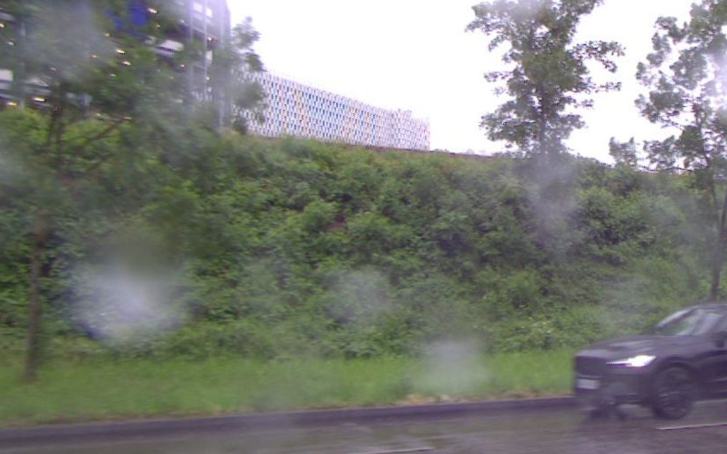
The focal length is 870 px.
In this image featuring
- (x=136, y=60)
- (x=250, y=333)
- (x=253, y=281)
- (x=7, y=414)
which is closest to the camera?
(x=7, y=414)

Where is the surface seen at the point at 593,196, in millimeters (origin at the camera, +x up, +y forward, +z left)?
(1047, 28892, -7761)

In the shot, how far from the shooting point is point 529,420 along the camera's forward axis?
1397cm

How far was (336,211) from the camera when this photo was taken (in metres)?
26.3

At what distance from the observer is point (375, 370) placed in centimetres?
1607

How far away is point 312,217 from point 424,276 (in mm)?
3428

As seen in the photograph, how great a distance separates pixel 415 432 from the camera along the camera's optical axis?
526 inches

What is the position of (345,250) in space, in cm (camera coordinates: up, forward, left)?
(-62, 2426, 41)

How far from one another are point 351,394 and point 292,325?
22.9 ft

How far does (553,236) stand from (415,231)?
13.9ft

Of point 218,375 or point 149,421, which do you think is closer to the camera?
point 149,421

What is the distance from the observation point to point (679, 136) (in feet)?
57.0

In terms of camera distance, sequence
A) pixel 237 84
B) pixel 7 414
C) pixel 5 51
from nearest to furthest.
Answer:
pixel 7 414 < pixel 5 51 < pixel 237 84

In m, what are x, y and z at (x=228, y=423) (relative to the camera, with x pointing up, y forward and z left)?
(-2.50, 12.04, 1.73)

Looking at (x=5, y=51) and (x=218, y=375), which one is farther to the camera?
(x=218, y=375)

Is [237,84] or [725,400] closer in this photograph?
[725,400]

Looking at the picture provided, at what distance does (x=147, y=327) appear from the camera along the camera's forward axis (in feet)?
61.9

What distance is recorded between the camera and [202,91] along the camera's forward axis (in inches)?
674

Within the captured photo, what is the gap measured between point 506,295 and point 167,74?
9.95 metres

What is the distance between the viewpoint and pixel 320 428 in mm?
12751

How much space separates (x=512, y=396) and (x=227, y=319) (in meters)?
8.78

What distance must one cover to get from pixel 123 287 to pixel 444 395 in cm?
1018

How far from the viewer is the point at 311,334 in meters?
19.8
